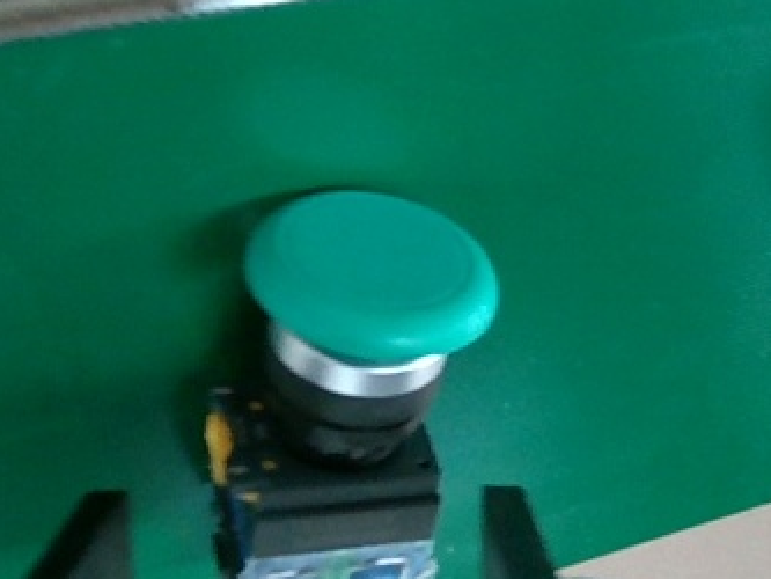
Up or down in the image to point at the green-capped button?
Up
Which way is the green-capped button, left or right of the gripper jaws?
Right
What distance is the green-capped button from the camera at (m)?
0.138 metres
